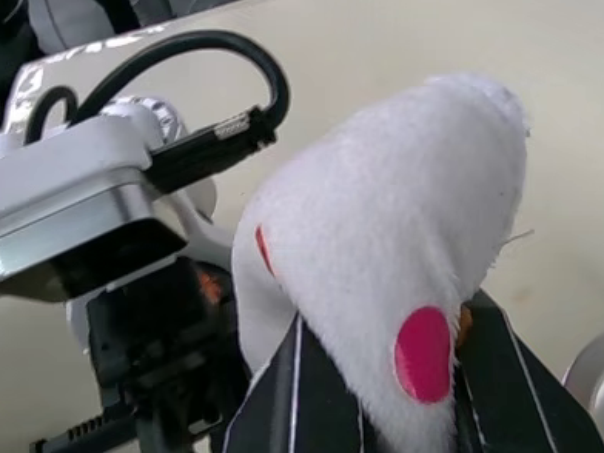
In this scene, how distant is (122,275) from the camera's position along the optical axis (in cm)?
17.0

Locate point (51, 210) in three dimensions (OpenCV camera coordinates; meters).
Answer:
(-0.058, -0.004, 0.144)

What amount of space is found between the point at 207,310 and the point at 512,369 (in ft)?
0.427

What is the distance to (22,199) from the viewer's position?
14.4 cm

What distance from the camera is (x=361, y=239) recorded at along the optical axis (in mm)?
68

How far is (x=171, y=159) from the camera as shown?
15.6 cm

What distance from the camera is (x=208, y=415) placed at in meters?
0.176

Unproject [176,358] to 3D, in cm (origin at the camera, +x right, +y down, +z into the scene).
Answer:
(-3.6, 3.8, 17.5)

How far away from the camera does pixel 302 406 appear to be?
60 millimetres

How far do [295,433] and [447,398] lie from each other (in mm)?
17

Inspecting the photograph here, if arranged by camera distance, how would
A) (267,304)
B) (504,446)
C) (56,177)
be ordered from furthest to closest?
(56,177)
(267,304)
(504,446)

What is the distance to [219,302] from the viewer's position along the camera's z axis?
18.9 centimetres

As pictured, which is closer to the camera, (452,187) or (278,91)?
(452,187)

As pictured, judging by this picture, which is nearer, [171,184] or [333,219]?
[333,219]

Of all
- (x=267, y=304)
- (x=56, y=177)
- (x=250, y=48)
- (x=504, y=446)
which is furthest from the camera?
(x=250, y=48)

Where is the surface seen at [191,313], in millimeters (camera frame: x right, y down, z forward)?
(-33, 26, 181)

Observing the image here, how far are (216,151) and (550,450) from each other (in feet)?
0.399

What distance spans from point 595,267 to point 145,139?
21.7 centimetres

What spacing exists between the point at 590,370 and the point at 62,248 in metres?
0.199

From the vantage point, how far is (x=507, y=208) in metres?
0.076

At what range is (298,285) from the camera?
71 mm

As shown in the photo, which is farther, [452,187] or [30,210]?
[30,210]
